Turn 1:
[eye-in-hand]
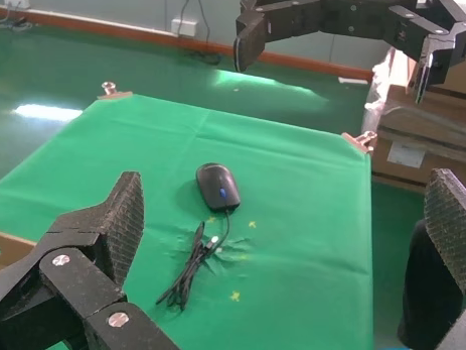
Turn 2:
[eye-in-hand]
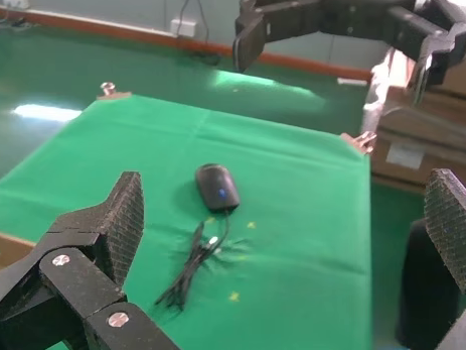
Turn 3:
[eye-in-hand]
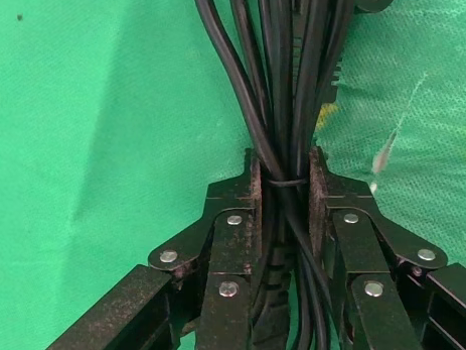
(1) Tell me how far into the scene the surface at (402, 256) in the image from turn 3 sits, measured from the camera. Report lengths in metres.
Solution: 0.11 meters.
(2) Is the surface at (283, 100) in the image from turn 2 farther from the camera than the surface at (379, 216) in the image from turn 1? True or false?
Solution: True.
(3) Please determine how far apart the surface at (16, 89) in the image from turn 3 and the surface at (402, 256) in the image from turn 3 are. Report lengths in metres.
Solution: 0.18 meters.
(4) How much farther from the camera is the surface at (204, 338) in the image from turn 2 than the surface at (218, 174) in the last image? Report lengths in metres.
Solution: 0.33 meters.
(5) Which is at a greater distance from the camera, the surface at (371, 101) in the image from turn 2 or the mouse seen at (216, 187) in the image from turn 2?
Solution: The surface at (371, 101) in the image from turn 2.
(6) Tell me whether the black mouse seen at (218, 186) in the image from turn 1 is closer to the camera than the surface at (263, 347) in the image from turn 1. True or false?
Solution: False.
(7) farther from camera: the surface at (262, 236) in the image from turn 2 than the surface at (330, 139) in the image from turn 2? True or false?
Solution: False.
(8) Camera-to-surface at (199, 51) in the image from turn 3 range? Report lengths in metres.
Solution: 0.18 meters.
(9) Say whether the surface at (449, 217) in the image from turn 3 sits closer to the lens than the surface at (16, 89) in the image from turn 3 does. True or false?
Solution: True.
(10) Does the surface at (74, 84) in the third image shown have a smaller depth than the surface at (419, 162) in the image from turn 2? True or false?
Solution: True.
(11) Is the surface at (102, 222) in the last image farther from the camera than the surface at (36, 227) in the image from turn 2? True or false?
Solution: False.
